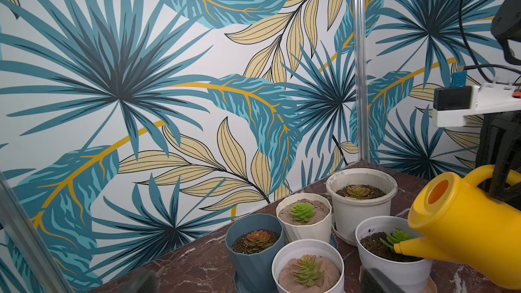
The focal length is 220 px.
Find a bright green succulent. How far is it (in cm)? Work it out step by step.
Location: (308, 273)
Edge pixels: (294, 278), (319, 263)
Size in the image = sqrt((319 - 294)^2 + (278 - 263)^2) = 29 px
Real size: about 5.7 cm
Depth = focal length * real size / size in the image = 220 * 5.7 / 29 = 43.2 cm
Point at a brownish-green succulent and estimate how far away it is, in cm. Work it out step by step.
Location: (257, 241)
Edge pixels: (247, 246), (269, 235)
Size in the image = sqrt((269 - 247)^2 + (246 - 235)^2) = 25 px
Real size: about 5.7 cm
Depth = focal length * real size / size in the image = 220 * 5.7 / 25 = 50.2 cm
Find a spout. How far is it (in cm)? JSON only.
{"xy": [419, 246], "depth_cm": 33.8}
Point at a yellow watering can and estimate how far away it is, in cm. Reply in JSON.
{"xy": [476, 232], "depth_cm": 26.8}
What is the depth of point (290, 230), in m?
0.494
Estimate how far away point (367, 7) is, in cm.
84.3
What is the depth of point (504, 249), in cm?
25.9
